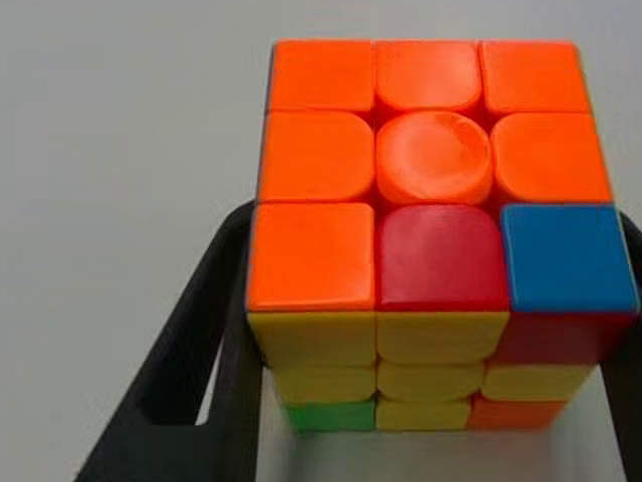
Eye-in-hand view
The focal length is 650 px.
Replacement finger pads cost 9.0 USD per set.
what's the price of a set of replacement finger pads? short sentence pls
A set of replacement finger pads costs 9.0 USD.
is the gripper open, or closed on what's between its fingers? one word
Closed
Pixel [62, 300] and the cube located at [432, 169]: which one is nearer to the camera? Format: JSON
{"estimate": "cube located at [432, 169]"}
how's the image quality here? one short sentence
The image is a bit soft, but the colors are clear and the lighting is adequate.
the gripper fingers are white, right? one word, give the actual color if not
Black
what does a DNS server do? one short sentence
It translates domain names into IP addresses.
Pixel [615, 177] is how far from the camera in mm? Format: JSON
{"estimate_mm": 173}
